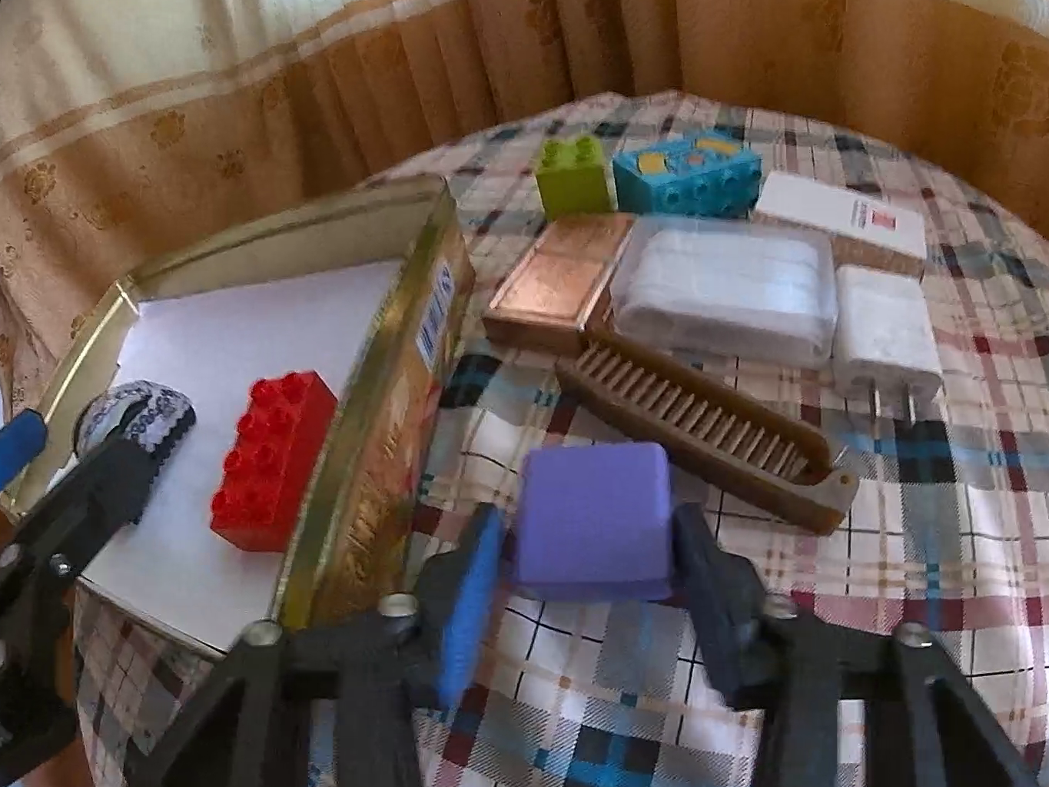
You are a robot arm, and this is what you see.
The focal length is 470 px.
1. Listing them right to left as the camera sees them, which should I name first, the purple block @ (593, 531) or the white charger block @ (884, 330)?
the white charger block
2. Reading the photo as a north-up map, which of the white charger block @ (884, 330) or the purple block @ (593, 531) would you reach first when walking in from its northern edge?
the white charger block
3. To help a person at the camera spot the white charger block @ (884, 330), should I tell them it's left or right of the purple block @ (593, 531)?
right
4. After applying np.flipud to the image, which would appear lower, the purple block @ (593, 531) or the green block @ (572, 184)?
the green block
